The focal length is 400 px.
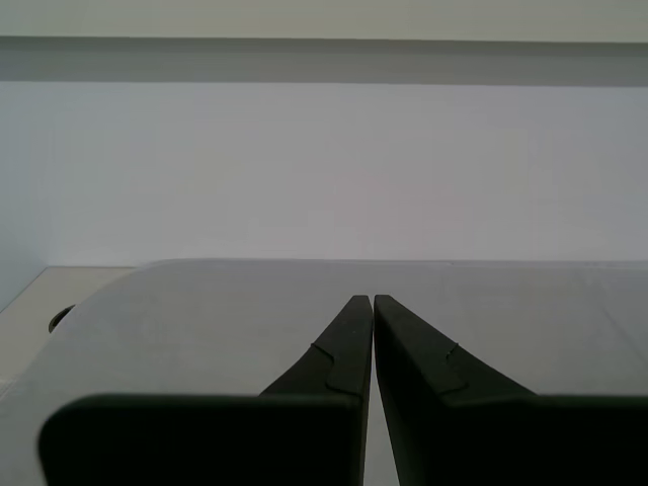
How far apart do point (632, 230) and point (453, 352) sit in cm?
59.8

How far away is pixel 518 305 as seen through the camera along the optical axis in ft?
1.622

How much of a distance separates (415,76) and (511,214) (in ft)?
0.725

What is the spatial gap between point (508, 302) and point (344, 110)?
1.013ft

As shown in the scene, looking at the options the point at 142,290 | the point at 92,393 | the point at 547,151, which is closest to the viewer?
the point at 92,393

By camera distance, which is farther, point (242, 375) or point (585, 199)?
point (585, 199)

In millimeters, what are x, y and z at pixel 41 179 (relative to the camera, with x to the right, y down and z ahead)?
(-356, -83, 486)

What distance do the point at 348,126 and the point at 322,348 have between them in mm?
414

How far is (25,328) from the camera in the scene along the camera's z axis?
460 millimetres

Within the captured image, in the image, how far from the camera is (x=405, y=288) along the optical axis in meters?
0.518

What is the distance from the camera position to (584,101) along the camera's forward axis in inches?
17.27

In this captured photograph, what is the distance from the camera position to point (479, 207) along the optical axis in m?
0.510

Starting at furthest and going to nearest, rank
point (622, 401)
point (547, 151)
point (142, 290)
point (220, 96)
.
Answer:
point (142, 290), point (547, 151), point (220, 96), point (622, 401)

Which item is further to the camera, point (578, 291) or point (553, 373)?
point (578, 291)

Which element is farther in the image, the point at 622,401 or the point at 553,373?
the point at 553,373

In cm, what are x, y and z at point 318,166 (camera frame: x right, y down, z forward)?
(-1.5, -9.7, 48.0)

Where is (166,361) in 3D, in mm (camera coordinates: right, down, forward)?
(-173, 121, 418)

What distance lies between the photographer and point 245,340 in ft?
1.455

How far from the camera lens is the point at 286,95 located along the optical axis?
1.427 ft

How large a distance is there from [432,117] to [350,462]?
1.508 feet

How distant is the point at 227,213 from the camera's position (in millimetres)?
513

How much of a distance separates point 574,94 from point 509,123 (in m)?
0.072

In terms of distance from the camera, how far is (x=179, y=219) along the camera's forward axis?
0.517 metres
